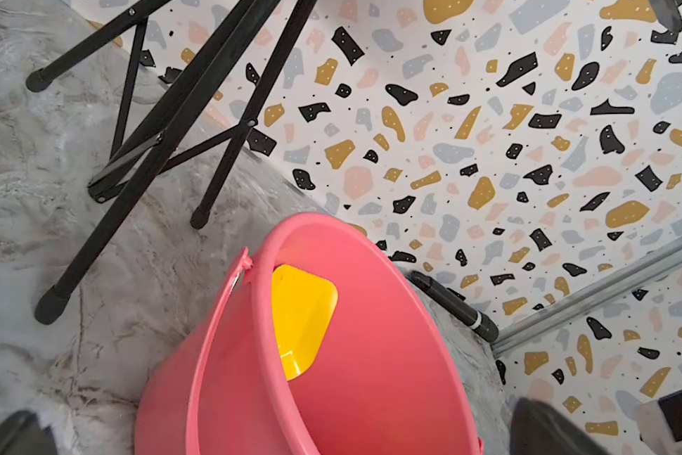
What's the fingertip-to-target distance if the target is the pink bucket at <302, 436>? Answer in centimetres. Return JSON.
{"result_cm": 14.4}
